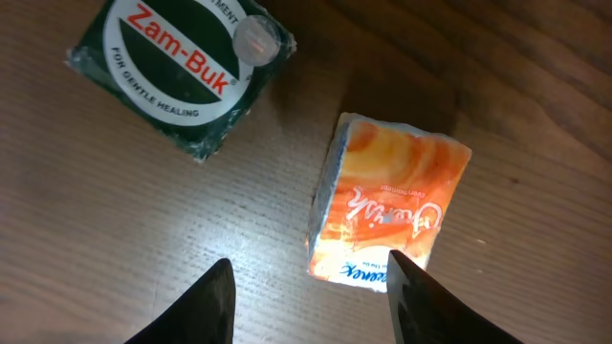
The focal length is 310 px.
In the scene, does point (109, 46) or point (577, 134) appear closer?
point (109, 46)

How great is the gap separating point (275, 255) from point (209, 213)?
4.1 cm

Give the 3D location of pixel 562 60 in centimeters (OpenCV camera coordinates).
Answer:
(11.8, -5.0, 14.0)

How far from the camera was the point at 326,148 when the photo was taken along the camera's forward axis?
15.1 centimetres

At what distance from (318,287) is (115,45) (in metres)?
0.147

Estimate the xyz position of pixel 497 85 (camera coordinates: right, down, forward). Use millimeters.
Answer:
(90, -40, 143)

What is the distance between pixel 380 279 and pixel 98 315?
160mm

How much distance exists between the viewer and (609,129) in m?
0.148

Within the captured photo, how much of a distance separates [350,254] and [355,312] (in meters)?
0.061

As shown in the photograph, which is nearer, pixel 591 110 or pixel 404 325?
pixel 404 325

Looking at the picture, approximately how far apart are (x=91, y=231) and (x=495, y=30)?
0.221 meters

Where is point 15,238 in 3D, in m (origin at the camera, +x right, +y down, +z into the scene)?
(-0.153, 0.036, 0.164)

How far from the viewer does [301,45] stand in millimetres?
139

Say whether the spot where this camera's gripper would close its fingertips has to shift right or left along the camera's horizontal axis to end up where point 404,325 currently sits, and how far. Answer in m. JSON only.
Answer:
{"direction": "right", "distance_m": 0.028}

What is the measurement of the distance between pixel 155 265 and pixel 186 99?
3.86 inches

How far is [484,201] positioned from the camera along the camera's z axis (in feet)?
0.515

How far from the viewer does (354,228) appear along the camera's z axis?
0.129m

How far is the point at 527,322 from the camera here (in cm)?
17.5

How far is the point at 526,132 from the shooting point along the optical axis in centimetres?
14.8

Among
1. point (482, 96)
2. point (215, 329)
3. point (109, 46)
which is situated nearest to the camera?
point (215, 329)

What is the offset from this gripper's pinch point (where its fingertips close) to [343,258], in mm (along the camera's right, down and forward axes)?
(18, 3, 39)

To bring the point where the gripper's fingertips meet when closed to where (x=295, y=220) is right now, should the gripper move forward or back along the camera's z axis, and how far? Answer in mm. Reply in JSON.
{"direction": "forward", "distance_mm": 65}

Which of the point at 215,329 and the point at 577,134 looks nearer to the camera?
the point at 215,329

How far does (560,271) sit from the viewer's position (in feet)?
0.548

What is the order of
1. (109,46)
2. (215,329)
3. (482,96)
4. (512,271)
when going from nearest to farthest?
(215,329) → (109,46) → (482,96) → (512,271)

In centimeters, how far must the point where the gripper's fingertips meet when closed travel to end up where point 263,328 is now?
10.2

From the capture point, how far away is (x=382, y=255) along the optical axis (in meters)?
0.134
